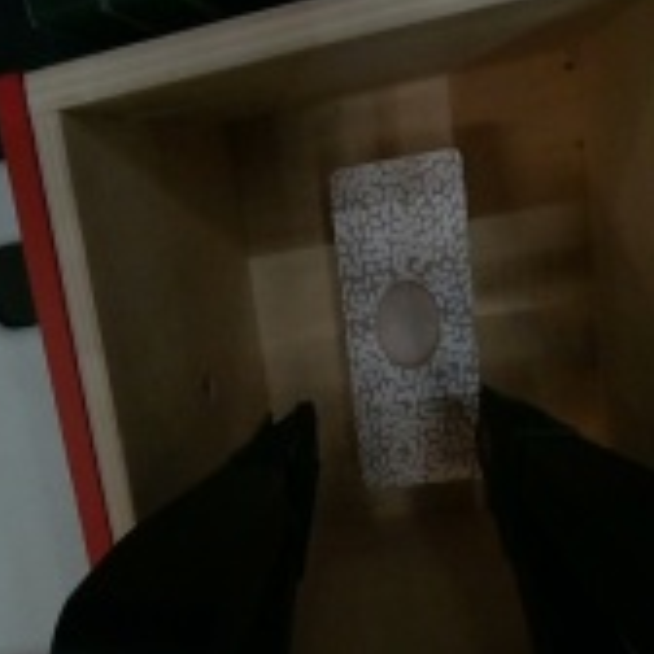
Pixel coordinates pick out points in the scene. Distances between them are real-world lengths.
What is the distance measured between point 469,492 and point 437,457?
0.087 ft

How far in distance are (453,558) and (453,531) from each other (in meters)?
0.013

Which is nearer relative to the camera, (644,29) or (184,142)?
(644,29)

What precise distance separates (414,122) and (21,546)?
0.183m

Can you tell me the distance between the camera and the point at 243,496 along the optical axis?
9.9cm

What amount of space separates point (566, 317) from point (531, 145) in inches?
1.57

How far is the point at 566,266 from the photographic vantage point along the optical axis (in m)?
0.179

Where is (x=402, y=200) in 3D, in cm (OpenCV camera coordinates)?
(2.0, -2.5, 16.3)

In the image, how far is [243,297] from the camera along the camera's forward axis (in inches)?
7.53

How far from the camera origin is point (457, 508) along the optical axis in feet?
0.627

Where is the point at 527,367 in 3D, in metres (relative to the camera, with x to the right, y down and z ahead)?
(0.062, 0.010, 0.185)

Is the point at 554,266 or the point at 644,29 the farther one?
the point at 554,266

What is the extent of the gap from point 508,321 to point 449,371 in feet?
0.099

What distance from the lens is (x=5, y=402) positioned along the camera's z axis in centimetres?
22.6

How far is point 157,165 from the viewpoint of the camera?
147 mm

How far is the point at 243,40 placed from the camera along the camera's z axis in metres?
0.101

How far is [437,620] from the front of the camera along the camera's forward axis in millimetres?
149

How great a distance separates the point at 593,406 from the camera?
0.183 metres

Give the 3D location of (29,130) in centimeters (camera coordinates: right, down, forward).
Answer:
(-5.4, -2.7, 11.4)

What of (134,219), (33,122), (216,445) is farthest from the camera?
(216,445)

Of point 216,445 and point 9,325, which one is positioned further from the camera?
point 9,325

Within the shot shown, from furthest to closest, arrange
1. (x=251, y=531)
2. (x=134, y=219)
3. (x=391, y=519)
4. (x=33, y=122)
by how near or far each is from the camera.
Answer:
(x=391, y=519), (x=134, y=219), (x=33, y=122), (x=251, y=531)

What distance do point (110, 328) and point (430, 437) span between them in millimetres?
89
